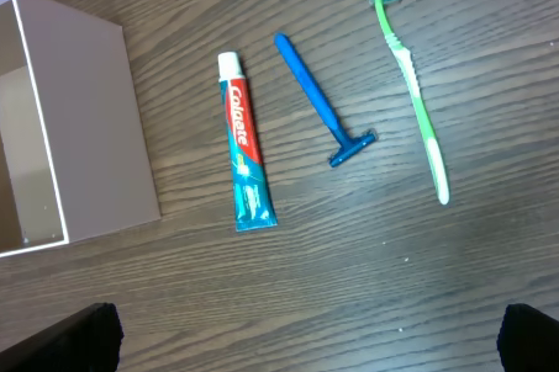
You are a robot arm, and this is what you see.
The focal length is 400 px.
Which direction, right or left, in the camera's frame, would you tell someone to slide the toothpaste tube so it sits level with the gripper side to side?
Right
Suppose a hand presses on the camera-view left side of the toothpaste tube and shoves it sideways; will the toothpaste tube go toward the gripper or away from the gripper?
Toward the gripper
